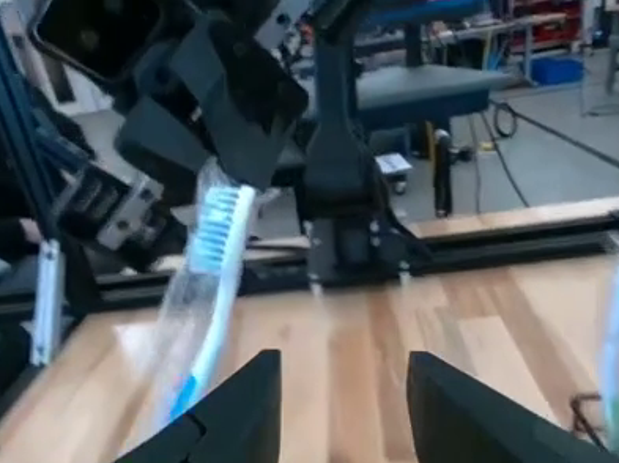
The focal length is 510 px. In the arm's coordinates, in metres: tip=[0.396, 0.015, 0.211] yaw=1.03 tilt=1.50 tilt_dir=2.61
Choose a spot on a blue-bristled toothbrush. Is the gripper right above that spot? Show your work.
Blue-bristled toothbrush: at (218, 243)
Spot straight below the gripper: below the image
Error right in the image ≈ -0.033 m
Error up in the image ≈ 0.062 m
Image right, in the arm's axes = (cos(yaw), sin(yaw)) = (cos(1.03), sin(1.03)) = (0.515, 0.857)
Image up, in the arm's axes = (-sin(yaw), cos(yaw)) = (-0.857, 0.515)
Move = error right × image right + error up × image up = -0.033 × (0.515, 0.857) + 0.062 × (-0.857, 0.515) = (-0.070, 0.004) m
Goal = tip + move = (0.396, 0.015) + (-0.070, 0.004) = (0.326, 0.019) m
Length of the move = √((-0.070)² + 0.004²) = 0.070 m
Lined up (within 0.02 m)? 0.070 ≥ 0.02, so no
